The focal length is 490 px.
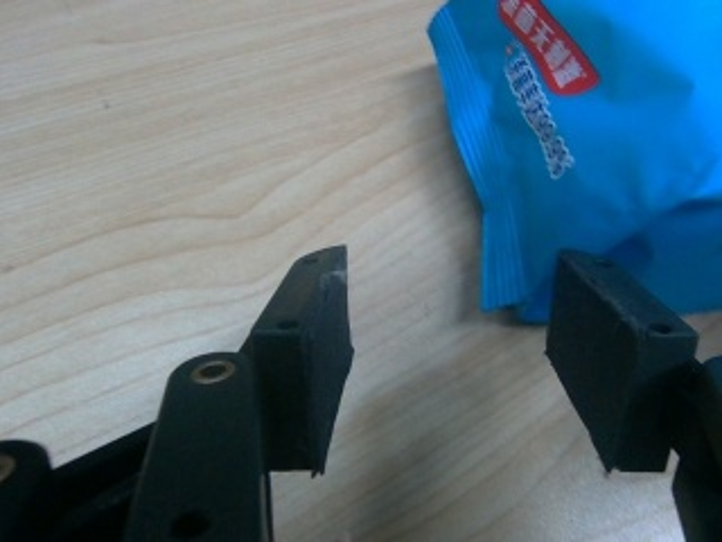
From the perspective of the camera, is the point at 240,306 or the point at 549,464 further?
the point at 240,306

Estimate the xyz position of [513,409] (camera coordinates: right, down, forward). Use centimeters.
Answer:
(3.9, 3.6, 12.2)

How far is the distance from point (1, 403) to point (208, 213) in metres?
0.073

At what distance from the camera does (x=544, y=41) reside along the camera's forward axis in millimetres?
122

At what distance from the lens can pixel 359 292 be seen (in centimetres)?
14.3

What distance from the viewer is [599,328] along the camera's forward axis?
78 millimetres

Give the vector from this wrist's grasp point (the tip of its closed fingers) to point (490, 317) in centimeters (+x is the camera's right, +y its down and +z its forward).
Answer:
(1.7, 0.5, 2.4)

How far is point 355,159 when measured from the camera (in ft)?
0.554

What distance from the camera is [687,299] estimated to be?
0.114m

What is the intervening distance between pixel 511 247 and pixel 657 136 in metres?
0.039

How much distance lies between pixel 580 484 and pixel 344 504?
0.057 meters

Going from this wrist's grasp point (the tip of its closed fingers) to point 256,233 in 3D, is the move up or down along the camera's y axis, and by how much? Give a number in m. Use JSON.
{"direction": "up", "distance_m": 0.019}

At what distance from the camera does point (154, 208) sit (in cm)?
16.2

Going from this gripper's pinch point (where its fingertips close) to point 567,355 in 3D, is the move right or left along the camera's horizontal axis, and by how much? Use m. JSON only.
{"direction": "right", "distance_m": 0.019}

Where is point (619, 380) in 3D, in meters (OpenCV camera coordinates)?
(0.040, 0.017, 0.072)

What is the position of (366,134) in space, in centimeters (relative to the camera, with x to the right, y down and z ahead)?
(0.2, -4.9, 17.5)

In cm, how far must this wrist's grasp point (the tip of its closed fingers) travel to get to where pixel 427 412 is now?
3.1

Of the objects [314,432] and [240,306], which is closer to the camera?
[314,432]

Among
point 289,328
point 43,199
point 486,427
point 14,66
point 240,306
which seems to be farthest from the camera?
point 14,66

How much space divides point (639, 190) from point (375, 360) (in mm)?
76

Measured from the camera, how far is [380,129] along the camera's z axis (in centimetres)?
17.6

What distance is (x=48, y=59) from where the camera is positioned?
20.2 centimetres

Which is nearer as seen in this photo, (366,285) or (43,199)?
(366,285)

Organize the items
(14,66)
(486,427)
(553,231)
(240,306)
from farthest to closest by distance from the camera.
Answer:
1. (14,66)
2. (240,306)
3. (486,427)
4. (553,231)

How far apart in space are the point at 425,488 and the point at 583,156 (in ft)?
0.278

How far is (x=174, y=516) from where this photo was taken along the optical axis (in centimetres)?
5.0

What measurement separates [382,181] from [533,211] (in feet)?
0.219
